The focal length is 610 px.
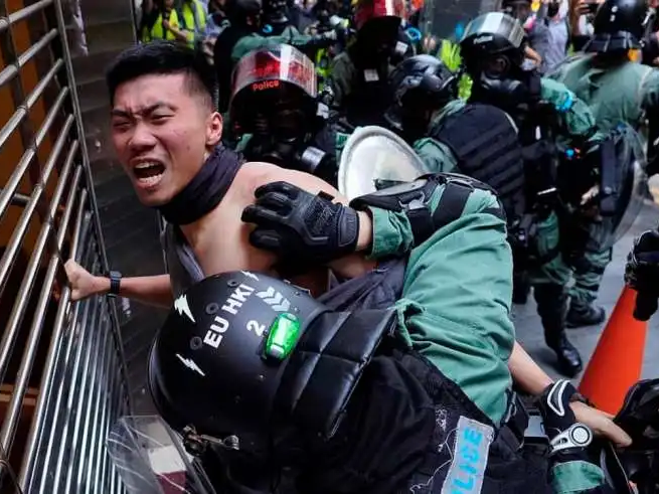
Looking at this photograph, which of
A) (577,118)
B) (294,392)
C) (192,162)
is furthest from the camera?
(577,118)

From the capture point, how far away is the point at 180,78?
162cm

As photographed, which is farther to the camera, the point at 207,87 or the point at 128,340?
the point at 128,340

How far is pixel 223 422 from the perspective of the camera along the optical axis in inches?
44.3

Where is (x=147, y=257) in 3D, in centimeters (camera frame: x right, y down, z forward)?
(-84, 5, 278)

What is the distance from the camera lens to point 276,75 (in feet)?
8.93

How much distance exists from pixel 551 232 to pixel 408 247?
2.28 m

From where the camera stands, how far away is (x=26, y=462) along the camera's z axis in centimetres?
116

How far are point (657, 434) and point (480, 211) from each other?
0.82 metres

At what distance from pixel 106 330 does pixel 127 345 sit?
1.23 ft

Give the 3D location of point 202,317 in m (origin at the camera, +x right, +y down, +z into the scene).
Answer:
(-0.24, 0.13, 1.15)

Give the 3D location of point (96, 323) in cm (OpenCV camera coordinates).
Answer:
(-80, 26, 205)

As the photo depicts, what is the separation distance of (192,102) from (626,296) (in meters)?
2.57

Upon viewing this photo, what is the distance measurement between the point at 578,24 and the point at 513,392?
6.79 metres

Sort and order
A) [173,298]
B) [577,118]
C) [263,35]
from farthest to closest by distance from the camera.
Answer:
[263,35] > [577,118] > [173,298]

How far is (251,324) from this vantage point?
1124 millimetres

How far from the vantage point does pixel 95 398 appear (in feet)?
5.90

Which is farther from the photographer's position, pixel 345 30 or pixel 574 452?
pixel 345 30

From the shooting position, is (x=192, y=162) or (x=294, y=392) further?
(x=192, y=162)

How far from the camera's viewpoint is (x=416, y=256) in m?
1.66

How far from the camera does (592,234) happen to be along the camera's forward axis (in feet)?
12.1

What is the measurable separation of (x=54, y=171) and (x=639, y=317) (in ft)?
6.54

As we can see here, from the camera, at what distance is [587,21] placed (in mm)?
7017
